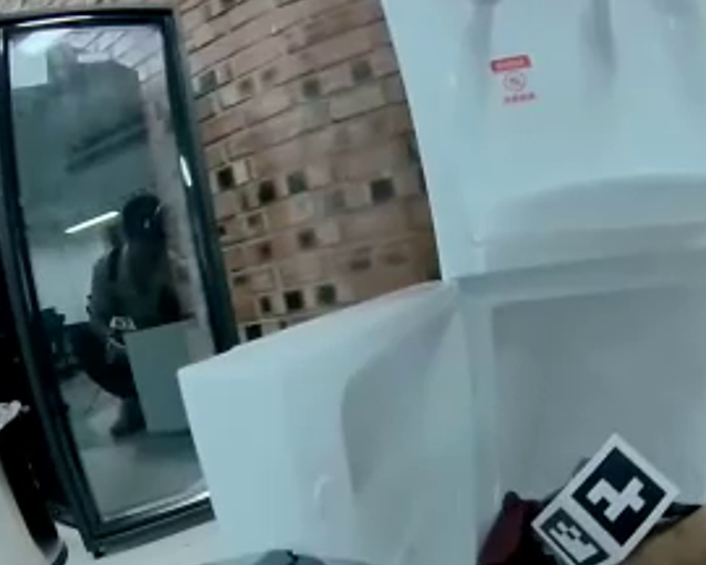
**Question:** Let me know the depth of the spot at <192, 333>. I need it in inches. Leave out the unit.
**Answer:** 27.1

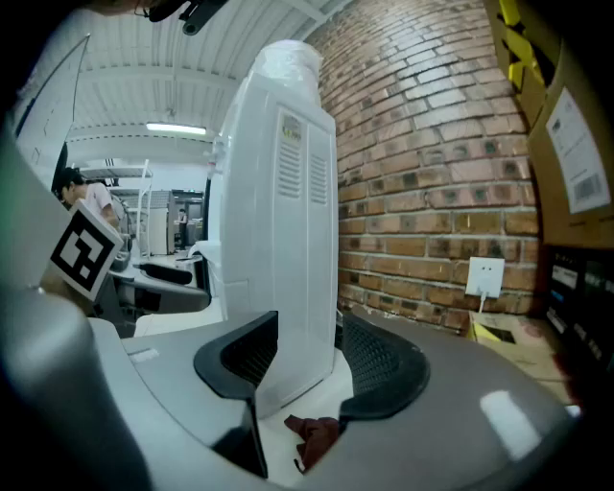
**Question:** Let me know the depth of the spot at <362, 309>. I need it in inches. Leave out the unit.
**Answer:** 18.4

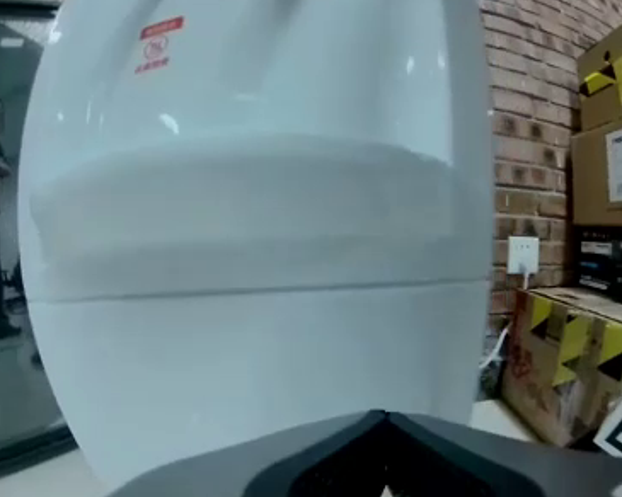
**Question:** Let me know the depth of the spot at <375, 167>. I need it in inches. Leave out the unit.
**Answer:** 4.3

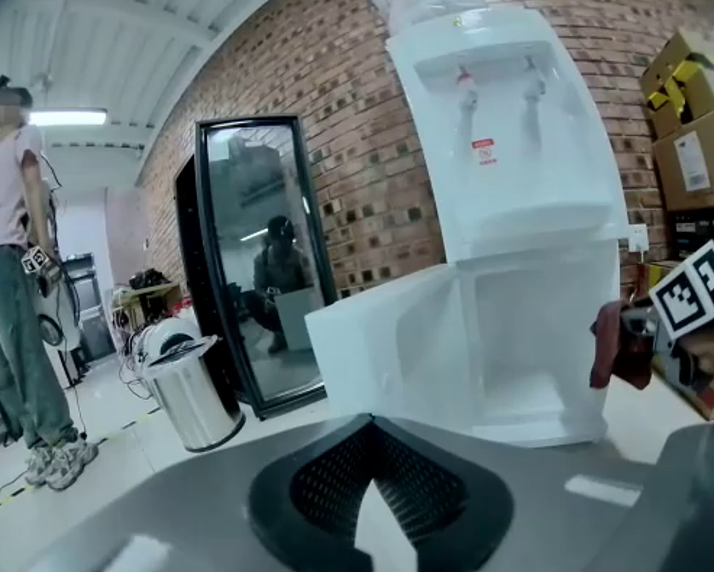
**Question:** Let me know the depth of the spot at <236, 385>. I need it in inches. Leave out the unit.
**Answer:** 29.3

